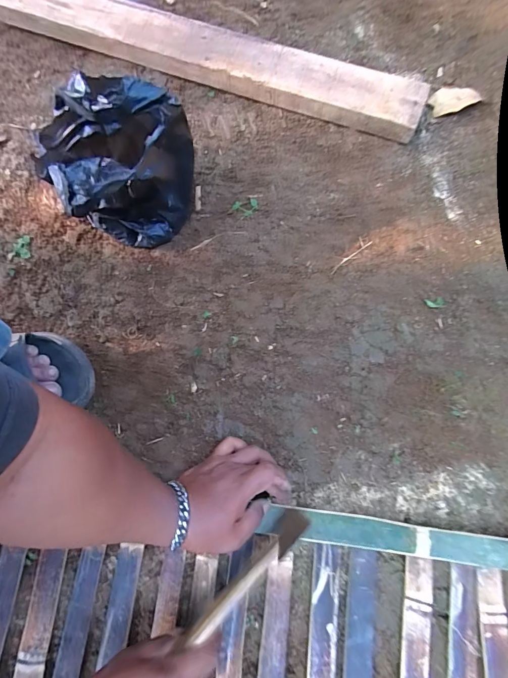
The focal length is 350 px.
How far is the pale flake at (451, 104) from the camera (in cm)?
55.9
